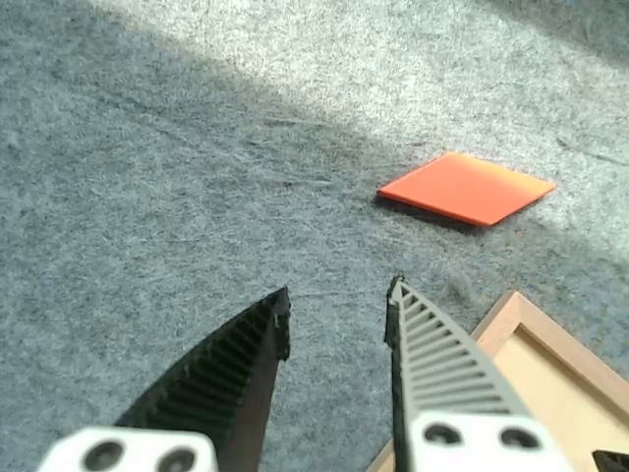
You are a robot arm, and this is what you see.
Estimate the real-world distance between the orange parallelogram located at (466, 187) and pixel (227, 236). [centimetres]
10.0 cm
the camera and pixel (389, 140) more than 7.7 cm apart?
Yes
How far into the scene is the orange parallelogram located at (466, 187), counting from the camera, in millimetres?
182 mm
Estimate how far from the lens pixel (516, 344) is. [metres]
0.187 m
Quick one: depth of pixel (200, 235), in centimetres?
18.2 cm
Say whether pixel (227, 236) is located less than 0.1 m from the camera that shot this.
No
